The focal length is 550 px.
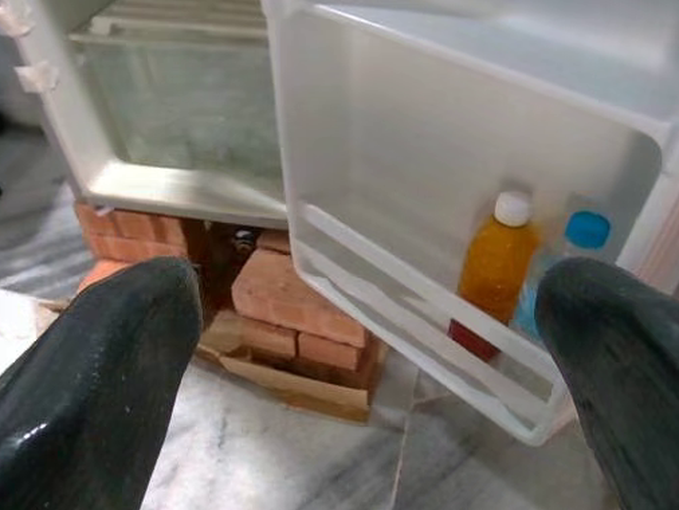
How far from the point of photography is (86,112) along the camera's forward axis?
840 mm

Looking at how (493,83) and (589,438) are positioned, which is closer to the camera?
(589,438)

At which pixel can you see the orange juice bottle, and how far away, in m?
(493,270), 0.480 m

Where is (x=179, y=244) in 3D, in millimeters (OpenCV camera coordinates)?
(-277, -17, 946)

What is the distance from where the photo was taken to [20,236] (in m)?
1.162

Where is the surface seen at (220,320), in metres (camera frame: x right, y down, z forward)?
(-0.214, 0.118, 0.988)

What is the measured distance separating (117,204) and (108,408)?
89.1cm

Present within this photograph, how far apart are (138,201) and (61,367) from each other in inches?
34.06

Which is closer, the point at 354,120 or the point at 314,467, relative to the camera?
the point at 354,120

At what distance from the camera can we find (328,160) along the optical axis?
58.1cm

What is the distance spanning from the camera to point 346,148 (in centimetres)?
58.8

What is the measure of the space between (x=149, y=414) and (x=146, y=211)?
859 millimetres

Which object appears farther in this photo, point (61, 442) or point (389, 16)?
point (389, 16)

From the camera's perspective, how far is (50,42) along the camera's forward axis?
74.4 cm

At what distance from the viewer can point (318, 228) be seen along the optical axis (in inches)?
23.83

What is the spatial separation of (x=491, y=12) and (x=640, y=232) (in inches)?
7.44

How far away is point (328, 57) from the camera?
0.492 meters

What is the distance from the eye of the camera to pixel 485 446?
81.6cm
